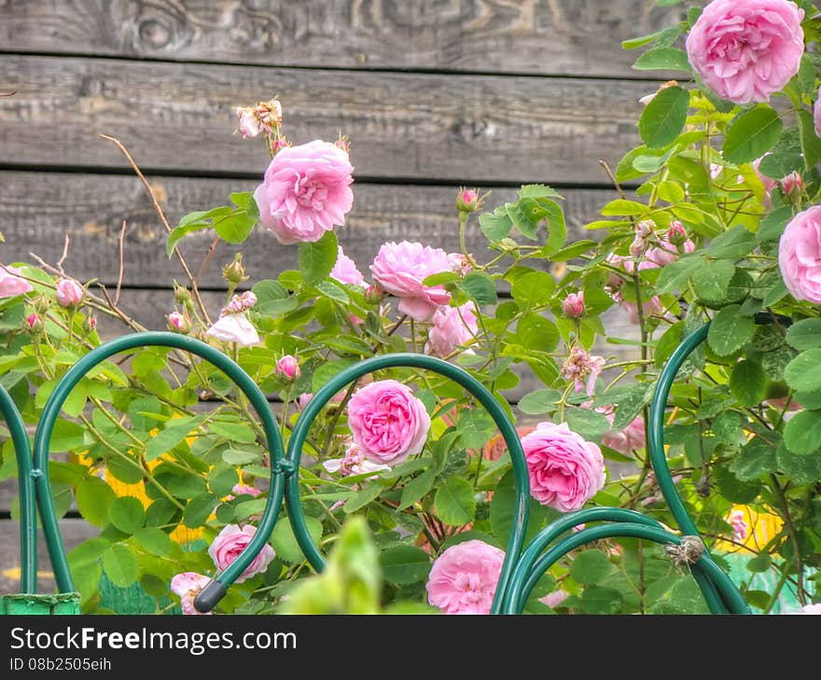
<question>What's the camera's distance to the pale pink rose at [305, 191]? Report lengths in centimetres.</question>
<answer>about 115.1 centimetres</answer>
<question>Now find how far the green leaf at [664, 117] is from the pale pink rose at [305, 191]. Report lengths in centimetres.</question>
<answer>about 26.4 centimetres</answer>
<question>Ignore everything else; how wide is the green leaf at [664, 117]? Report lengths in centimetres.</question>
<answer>about 3.2 centimetres</answer>
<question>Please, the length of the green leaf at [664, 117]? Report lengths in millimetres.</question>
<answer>about 49 millimetres</answer>
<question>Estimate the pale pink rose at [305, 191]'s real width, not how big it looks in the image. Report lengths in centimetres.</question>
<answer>about 6.6 centimetres</answer>
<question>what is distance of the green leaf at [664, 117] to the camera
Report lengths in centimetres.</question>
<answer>about 117.3 centimetres</answer>
